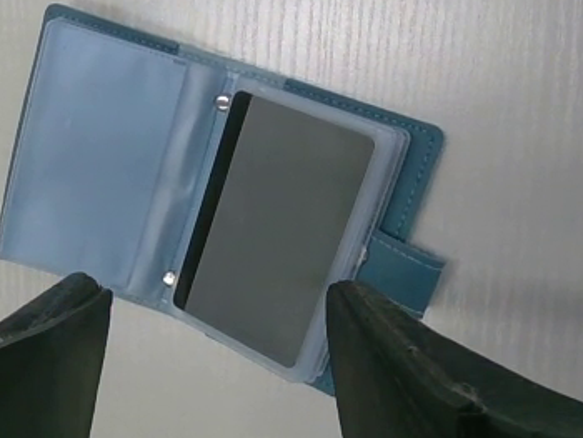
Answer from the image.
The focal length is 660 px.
Question: how far away is the spot at pixel column 89, row 104 from the camera in this shot
Answer: 233mm.

Question: Work out how far the spot at pixel column 547, row 225 is from the camera's viewpoint.
Answer: 217mm.

Question: Farther one, the spot at pixel column 473, row 417 or the spot at pixel column 217, row 10?
Answer: The spot at pixel column 217, row 10.

Question: depth of the spot at pixel column 25, row 345
Answer: 93mm.

Question: What depth would a depth sensor at the camera report for the spot at pixel column 107, row 182?
Answer: 241mm.

Question: Report the depth value at the spot at pixel column 250, row 59.
Answer: 237mm.

Question: Taking depth into account, what's the distance between the spot at pixel column 217, row 10 and the spot at pixel column 547, row 225?
Answer: 136mm.

